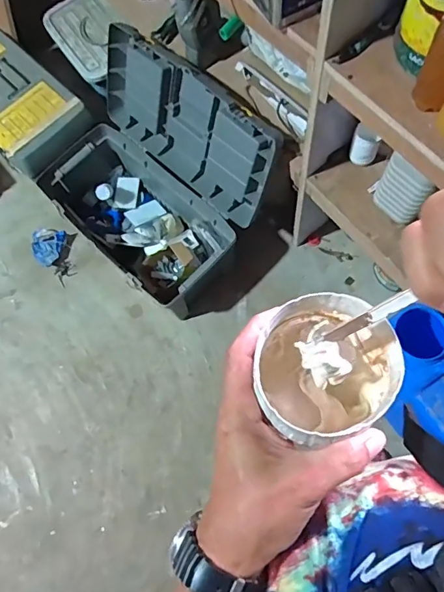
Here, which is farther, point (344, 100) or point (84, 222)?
point (84, 222)

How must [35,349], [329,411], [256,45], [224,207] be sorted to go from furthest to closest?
[35,349] → [224,207] → [256,45] → [329,411]

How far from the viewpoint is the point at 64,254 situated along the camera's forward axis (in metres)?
1.556

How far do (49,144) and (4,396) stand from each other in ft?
2.571

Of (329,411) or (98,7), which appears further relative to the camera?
(98,7)

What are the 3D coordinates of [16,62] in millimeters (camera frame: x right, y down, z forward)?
(-647, -737, 1456)

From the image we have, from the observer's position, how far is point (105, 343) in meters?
1.451

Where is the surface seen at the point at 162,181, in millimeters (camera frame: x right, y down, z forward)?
(-182, -350, 1417)

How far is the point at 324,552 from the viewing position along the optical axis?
281 mm

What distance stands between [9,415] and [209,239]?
2.663 ft

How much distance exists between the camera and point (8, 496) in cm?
133.8

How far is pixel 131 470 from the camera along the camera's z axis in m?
1.344

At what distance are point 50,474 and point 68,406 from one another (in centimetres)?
19.6

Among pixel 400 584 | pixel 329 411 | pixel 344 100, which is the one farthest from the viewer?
pixel 344 100

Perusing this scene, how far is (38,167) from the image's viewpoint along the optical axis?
1390 millimetres

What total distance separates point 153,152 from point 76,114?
256 mm

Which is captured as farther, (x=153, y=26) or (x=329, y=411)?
(x=153, y=26)

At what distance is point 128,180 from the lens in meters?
1.531

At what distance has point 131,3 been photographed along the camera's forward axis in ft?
4.528

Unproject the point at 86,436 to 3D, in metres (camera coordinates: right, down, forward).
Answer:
(-0.400, 0.413, 1.362)

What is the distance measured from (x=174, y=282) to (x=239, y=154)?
1.440 feet

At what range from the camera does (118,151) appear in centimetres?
149.3

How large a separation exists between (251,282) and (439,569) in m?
1.280
